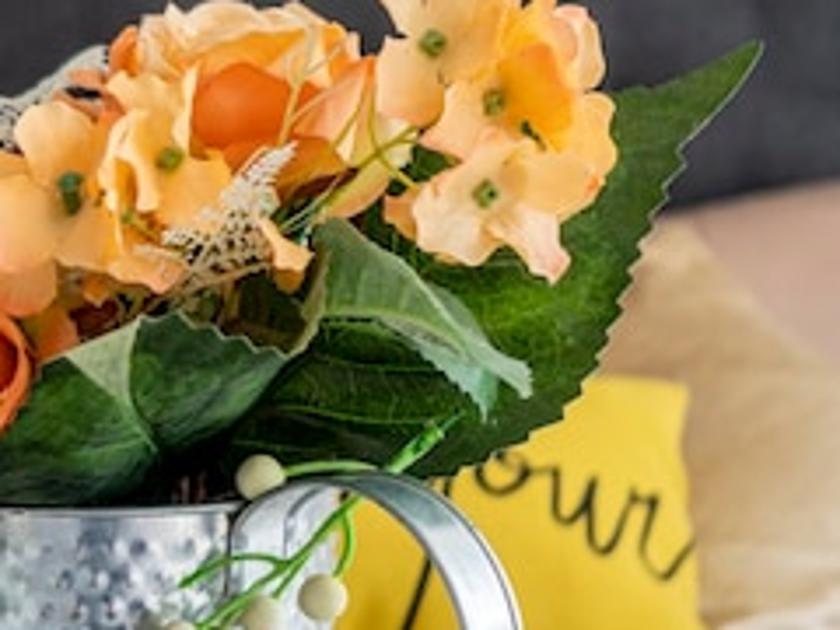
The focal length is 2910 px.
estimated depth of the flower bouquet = 69.6 cm
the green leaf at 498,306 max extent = 16.0 cm
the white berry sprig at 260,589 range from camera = 72.2 cm
